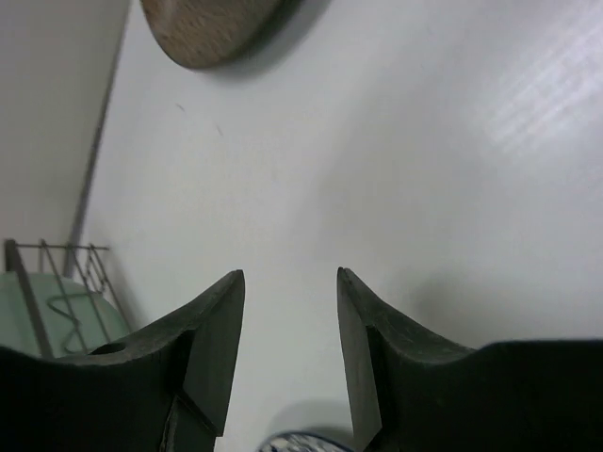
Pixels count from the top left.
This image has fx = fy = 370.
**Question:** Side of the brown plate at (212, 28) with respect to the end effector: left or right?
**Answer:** Left

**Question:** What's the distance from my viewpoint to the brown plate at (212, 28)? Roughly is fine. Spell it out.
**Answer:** Two hundred sixty-one millimetres

